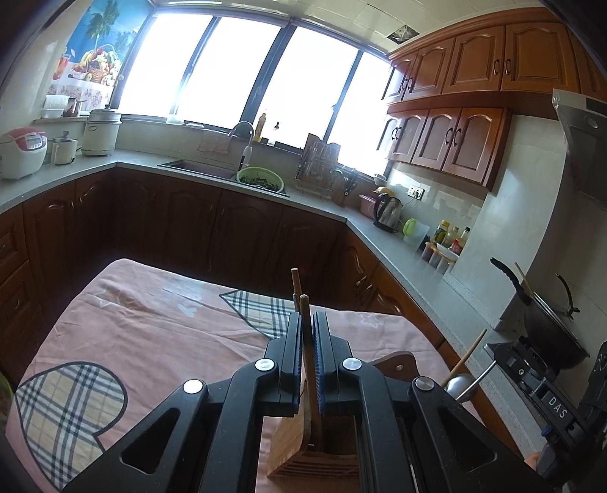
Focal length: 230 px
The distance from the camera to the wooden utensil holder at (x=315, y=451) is 146 millimetres.
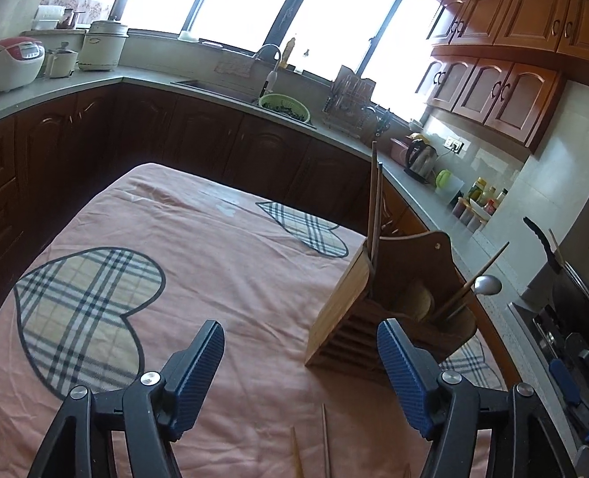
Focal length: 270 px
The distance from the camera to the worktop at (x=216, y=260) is 403 millimetres.
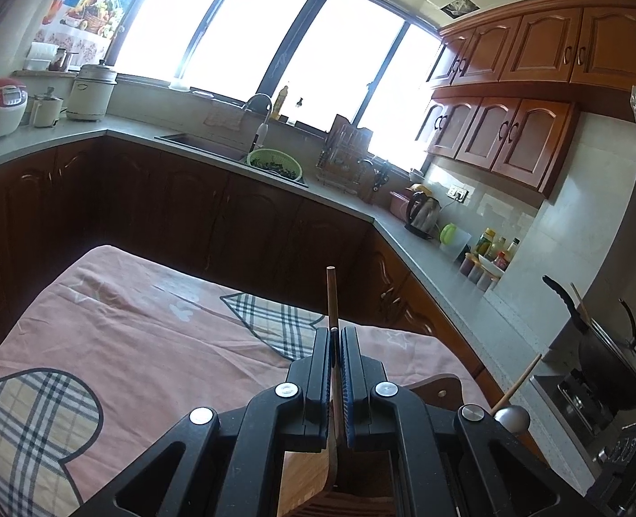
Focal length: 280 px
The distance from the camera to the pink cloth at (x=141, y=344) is 310 millimetres.
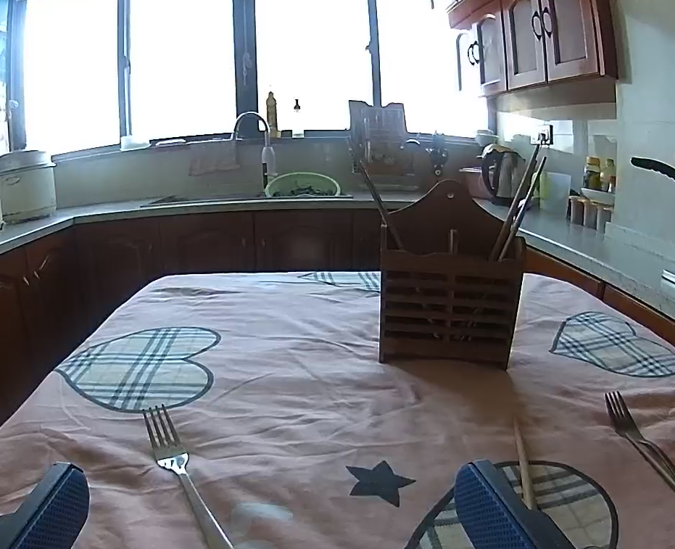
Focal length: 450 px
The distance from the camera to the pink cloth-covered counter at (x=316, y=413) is 399 millimetres.
